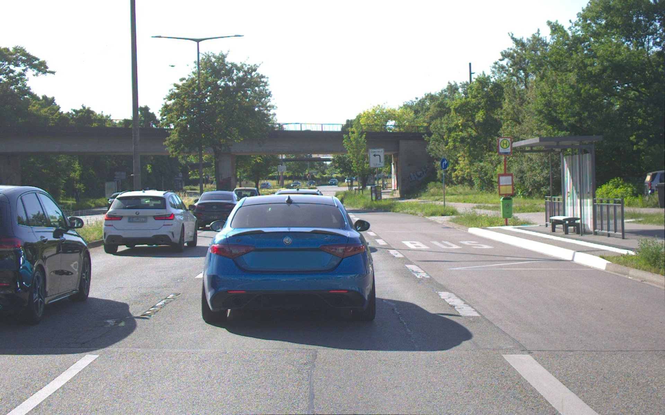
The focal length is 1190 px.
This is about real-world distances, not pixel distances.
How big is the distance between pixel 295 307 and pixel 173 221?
589 inches

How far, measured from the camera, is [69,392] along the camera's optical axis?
8.82m

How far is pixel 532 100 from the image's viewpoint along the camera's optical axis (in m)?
74.1

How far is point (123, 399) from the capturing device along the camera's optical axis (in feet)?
28.2

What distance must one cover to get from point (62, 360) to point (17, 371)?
64 centimetres

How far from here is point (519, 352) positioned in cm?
1097

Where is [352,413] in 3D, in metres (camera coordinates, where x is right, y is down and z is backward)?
(0.15, 1.43, -8.10)

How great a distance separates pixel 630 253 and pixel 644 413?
15848mm

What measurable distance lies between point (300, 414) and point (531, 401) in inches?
70.1

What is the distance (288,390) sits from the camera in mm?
8956

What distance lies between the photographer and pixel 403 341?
11.8 metres

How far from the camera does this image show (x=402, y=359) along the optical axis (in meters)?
10.6

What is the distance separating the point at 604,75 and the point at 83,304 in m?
50.9

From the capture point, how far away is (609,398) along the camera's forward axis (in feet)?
28.9

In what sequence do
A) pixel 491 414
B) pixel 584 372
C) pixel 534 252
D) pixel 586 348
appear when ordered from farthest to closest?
pixel 534 252
pixel 586 348
pixel 584 372
pixel 491 414

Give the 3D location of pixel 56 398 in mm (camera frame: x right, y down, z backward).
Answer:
(-2009, 1428, -8725)

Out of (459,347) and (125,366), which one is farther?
(459,347)

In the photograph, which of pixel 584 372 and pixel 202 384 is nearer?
pixel 202 384

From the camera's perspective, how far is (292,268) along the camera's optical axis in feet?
38.6

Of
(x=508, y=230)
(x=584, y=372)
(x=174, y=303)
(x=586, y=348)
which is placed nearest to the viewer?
(x=584, y=372)

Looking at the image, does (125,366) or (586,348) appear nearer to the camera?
(125,366)

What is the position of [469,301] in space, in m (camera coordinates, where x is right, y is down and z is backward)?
(1.83, 1.29, -15.63)

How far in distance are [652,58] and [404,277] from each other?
43.4m
